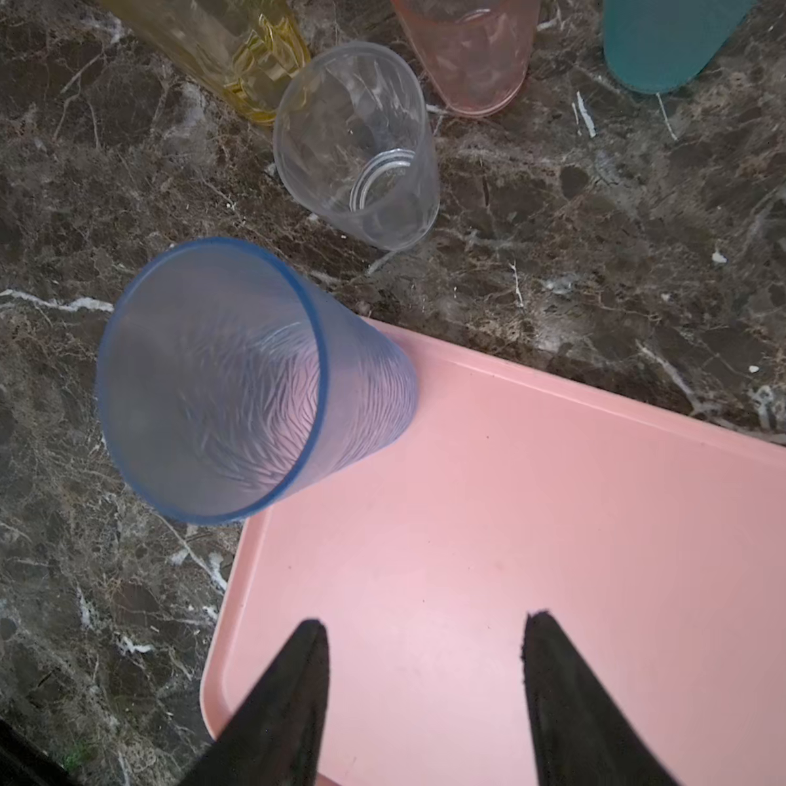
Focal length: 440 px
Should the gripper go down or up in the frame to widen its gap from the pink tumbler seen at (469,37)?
down
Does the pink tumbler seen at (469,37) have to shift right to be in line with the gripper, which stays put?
No
